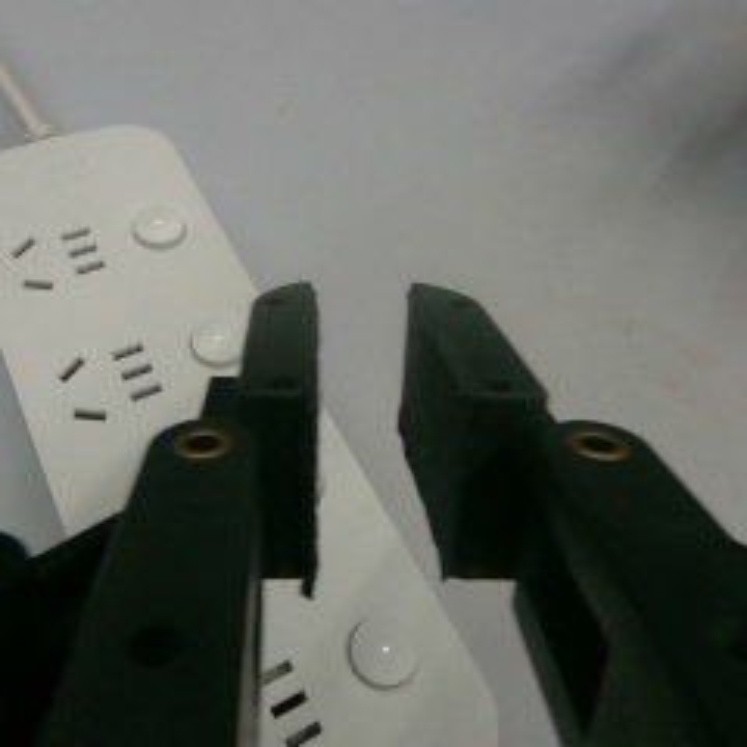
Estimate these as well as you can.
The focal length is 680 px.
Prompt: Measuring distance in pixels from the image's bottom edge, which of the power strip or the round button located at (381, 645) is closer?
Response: the round button

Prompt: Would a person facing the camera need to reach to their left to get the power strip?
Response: no

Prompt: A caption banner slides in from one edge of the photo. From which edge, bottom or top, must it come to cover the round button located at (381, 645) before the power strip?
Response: bottom

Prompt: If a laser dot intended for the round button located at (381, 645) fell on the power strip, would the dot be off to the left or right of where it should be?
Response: left

